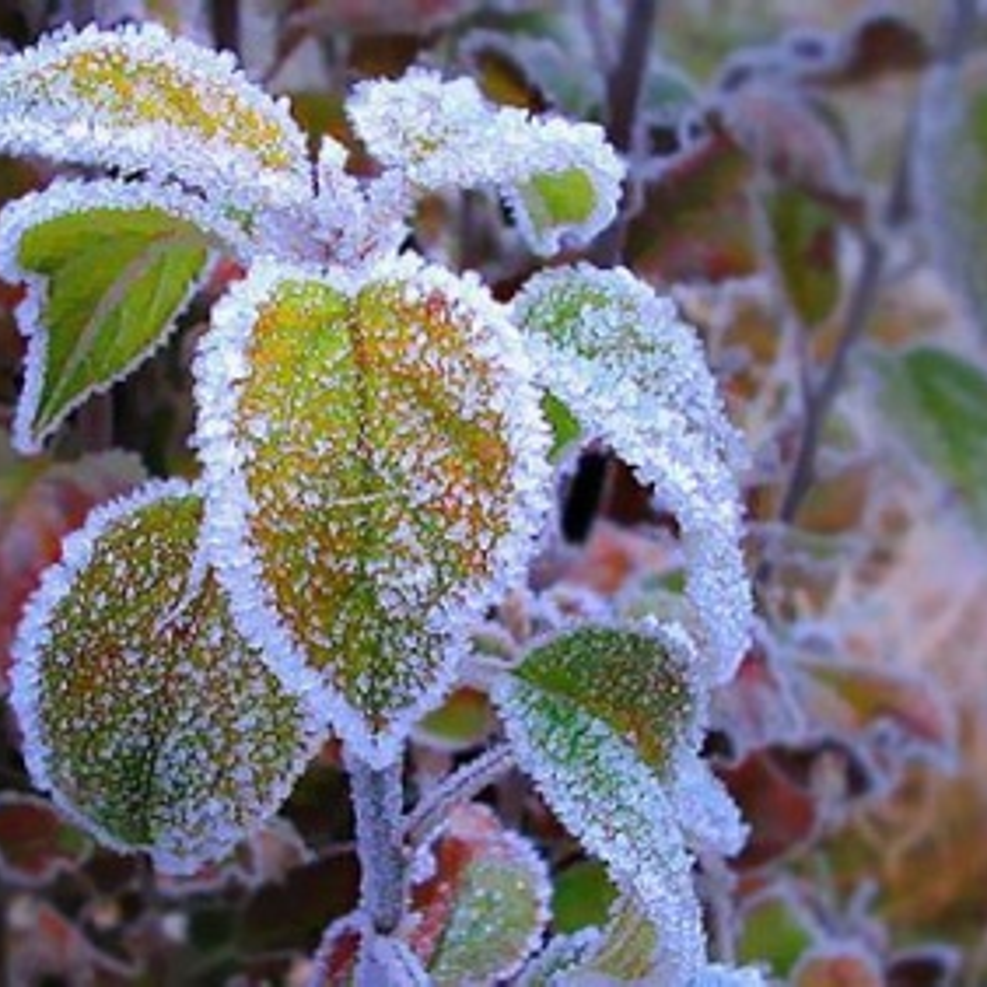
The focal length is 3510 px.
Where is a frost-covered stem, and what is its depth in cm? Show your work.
Location: (379, 841)
Edges: (372, 768), (386, 932)
Size in pixels = sqrt((386 - 372)**2 + (932 - 768)**2) = 165 px
Actual size ~ 1.7 cm
Depth = focal length * actual size / size in pixels = 3510 * 1.7 / 165 = 36.2 cm
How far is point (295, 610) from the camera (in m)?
0.322
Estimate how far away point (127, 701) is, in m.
0.356
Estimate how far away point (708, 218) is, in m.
0.510
